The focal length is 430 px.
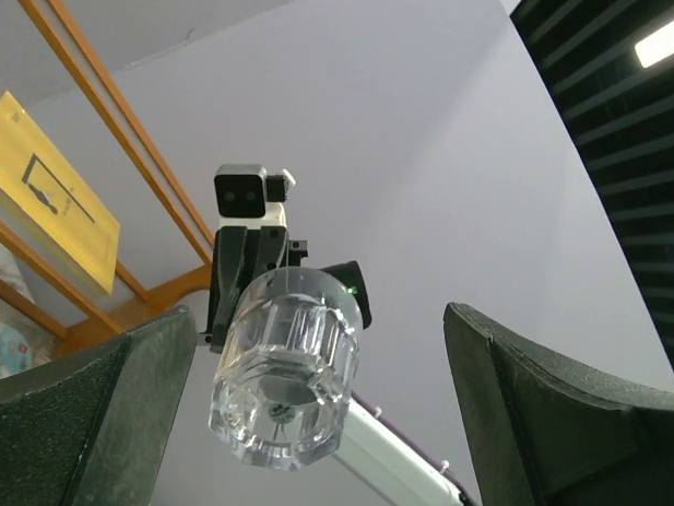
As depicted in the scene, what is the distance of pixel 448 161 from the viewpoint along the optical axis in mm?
752

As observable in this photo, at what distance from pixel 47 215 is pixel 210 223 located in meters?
0.29

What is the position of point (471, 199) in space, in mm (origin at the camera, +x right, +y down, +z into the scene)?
(236, -94, 751)

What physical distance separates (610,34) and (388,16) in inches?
73.29

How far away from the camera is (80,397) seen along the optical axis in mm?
82

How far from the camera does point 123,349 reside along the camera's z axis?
10.0 cm

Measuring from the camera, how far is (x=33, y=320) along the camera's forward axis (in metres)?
0.61

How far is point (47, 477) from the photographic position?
7.3 cm

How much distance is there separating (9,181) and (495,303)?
70.3 cm

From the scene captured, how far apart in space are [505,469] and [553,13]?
2763 mm

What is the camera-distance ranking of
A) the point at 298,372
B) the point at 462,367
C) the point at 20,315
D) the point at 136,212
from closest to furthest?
the point at 462,367
the point at 298,372
the point at 20,315
the point at 136,212

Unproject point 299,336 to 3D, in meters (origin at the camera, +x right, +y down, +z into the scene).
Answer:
(-0.017, 0.039, 0.199)

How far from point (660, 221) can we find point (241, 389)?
8.899 ft

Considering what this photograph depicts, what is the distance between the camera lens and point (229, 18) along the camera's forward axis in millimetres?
737

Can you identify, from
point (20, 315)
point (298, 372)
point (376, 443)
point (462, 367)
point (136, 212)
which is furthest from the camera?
point (136, 212)

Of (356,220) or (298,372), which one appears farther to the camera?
(356,220)

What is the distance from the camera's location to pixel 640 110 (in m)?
2.07

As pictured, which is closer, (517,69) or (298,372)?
(298,372)

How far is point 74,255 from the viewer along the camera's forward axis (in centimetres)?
48.6

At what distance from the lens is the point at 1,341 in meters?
0.53

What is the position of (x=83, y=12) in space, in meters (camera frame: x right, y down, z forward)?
(-0.346, -0.328, 0.585)

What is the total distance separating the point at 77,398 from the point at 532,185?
0.80 meters

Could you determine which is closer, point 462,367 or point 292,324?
point 462,367
